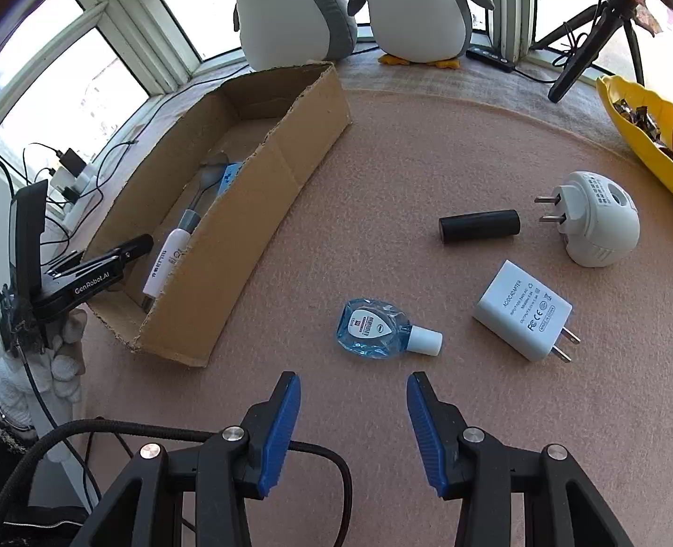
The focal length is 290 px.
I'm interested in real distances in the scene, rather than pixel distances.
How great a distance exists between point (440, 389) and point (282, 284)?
0.120 meters

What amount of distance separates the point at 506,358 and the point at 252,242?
0.173 m

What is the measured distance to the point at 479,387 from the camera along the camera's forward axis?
13.3 cm

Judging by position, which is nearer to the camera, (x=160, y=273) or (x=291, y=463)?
(x=291, y=463)

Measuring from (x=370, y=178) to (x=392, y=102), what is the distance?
0.115 metres

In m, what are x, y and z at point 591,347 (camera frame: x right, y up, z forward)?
(0.152, -0.040, 0.119)

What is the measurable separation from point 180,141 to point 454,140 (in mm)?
276

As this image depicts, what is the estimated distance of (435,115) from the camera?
23.4 cm

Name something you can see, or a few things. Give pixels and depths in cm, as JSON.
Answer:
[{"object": "blue bottle", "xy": [375, 328], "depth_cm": 14.7}]

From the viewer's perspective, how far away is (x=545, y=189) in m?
0.172

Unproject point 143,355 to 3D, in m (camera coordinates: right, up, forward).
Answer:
(-0.172, -0.067, 0.207)

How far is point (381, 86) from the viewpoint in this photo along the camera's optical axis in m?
0.281

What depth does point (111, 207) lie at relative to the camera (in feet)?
0.720

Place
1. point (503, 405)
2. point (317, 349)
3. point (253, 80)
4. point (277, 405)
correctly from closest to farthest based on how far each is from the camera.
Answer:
point (277, 405), point (503, 405), point (317, 349), point (253, 80)

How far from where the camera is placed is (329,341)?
0.553 feet

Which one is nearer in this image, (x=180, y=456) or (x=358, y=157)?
(x=180, y=456)

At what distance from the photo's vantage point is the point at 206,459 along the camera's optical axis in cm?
6.0

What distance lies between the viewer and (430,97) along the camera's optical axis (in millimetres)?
247
